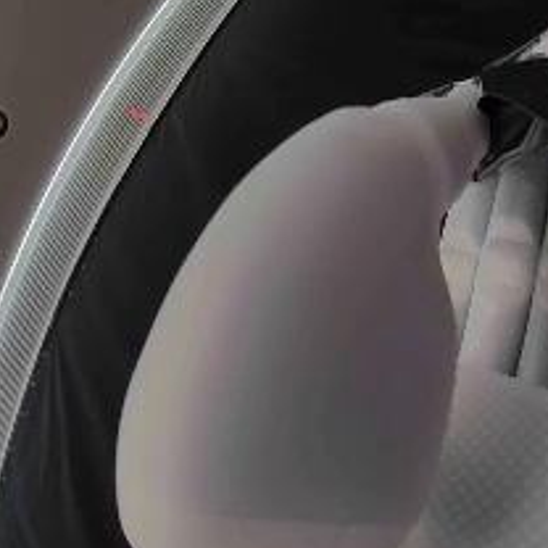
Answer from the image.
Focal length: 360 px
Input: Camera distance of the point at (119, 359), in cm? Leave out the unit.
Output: 107.0
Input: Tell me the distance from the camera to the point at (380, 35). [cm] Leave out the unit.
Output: 88.2
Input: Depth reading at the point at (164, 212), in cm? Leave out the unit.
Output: 116.0
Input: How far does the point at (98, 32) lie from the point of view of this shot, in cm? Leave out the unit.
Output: 113.3
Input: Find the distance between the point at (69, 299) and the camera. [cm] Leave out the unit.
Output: 134.3
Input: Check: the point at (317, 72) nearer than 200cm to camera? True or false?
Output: true
